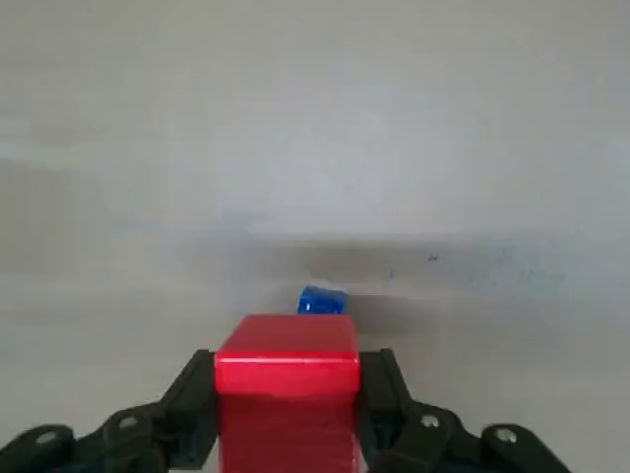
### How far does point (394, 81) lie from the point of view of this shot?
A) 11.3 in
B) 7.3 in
A

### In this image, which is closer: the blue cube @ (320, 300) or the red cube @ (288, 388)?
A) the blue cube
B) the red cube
B

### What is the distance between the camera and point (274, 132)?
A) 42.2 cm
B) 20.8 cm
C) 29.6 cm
C

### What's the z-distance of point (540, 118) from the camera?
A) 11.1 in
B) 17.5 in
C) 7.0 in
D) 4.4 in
A

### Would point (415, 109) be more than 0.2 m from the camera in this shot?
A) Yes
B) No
A

